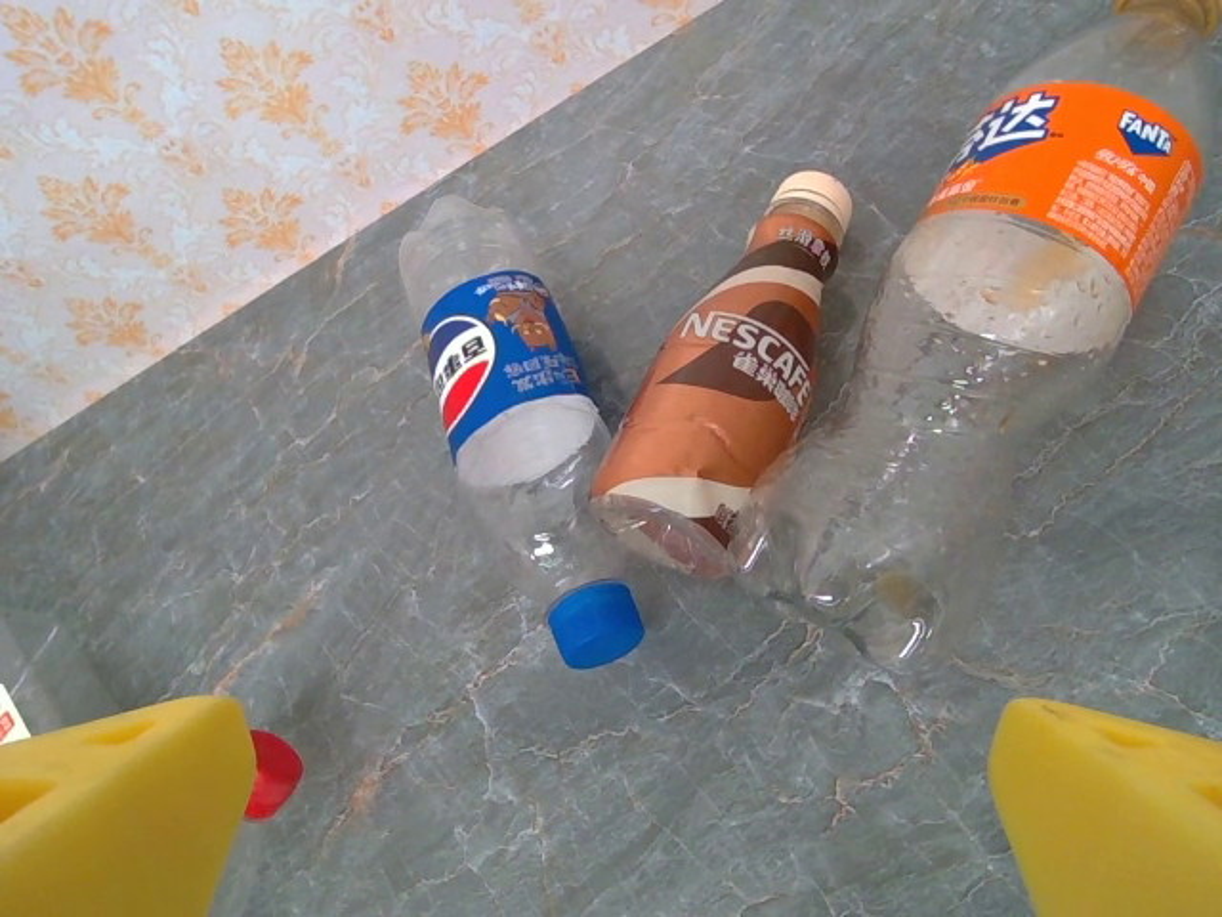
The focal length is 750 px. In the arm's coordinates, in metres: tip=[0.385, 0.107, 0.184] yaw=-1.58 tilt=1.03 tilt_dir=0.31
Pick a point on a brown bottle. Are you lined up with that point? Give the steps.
Brown bottle: pixel (736, 392)
Spot straight below the gripper: (876, 801)
Error right in the image ≈ -0.014 m
Error up in the image ≈ 0.117 m
Image right, in the arm's axes = (cos(yaw), sin(yaw)) = (cos(-1.58), sin(-1.58)) = (-0.009, -1.000)
Image up, in the arm's axes = (-sin(yaw), cos(yaw)) = (1.000, -0.009)
Move = error right · image right + error up · image up = -0.014 · (-0.009, -1.000) + 0.117 · (1.000, -0.009) = (0.117, 0.013) m
Target = tip + move = (0.385, 0.107) + (0.117, 0.013) = (0.502, 0.120) m
Distance to move = √(0.117² + 0.013²) = 0.118 m
Lined up (within 0.02 m)? 0.118 ≥ 0.02, so no
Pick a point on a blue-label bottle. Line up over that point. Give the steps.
Blue-label bottle: pixel (501, 373)
Spot straight below the gripper: (876, 801)
Error right in the image ≈ -0.107 m
Error up in the image ≈ 0.153 m
Image right, in the arm's axes = (cos(yaw), sin(yaw)) = (cos(-1.58), sin(-1.58)) = (-0.009, -1.000)
Image up, in the arm's axes = (-sin(yaw), cos(yaw)) = (1.000, -0.009)
Move = error right · image right + error up · image up = -0.107 · (-0.009, -1.000) + 0.153 · (1.000, -0.009) = (0.154, 0.106) m
Target = tip + move = (0.385, 0.107) + (0.154, 0.106) = (0.539, 0.213) m
Distance to move = √(0.154² + 0.106²) = 0.187 m
Lined up before moving (within 0.02 m)? 0.187 ≥ 0.02, so no
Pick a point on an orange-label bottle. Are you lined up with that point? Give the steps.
Orange-label bottle: pixel (1051, 182)
Spot straight below the gripper: (876, 801)
Error right in the image ≈ 0.085 m
Error up in the image ≈ 0.150 m
Image right, in the arm's axes = (cos(yaw), sin(yaw)) = (cos(-1.58), sin(-1.58)) = (-0.009, -1.000)
Image up, in the arm's axes = (-sin(yaw), cos(yaw)) = (1.000, -0.009)
Move = error right · image right + error up · image up = 0.085 · (-0.009, -1.000) + 0.150 · (1.000, -0.009) = (0.149, -0.086) m
Target = tip + move = (0.385, 0.107) + (0.149, -0.086) = (0.534, 0.021) m
Distance to move = √(0.149² + (-0.086)²) = 0.172 m
Lined up (within 0.02 m)? 0.172 ≥ 0.02, so no
